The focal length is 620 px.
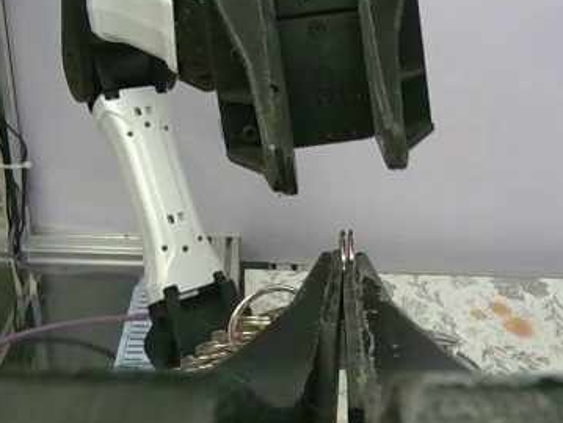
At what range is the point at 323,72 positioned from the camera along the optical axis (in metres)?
0.23

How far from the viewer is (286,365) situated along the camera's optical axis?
8.2 centimetres

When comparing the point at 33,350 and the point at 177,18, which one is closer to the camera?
the point at 177,18

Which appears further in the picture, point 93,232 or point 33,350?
point 93,232

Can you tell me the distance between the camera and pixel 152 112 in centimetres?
57.8

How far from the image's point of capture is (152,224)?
562 mm

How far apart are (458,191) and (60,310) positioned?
564 millimetres

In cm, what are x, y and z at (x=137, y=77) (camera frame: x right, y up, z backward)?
(-13.0, 12.3, -57.2)

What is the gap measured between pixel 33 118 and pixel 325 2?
0.66 metres

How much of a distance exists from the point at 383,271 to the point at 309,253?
0.12 metres

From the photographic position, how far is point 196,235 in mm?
577

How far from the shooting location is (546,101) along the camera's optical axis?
81.6cm

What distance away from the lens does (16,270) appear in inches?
33.82

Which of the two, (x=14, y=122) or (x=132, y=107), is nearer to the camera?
(x=132, y=107)

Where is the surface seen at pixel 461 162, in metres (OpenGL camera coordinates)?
(0.260, 0.071, -0.862)

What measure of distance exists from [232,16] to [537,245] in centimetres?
86.0

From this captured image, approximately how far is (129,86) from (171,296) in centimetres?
19.3

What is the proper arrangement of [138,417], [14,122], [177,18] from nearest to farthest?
1. [138,417]
2. [177,18]
3. [14,122]

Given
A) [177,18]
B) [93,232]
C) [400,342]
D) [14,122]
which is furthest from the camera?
[93,232]

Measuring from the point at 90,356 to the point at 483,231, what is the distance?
0.58m

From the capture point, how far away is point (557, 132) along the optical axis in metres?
0.84

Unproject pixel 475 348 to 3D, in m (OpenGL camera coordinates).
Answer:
(0.238, -0.168, -0.735)

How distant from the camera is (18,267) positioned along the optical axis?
858 mm
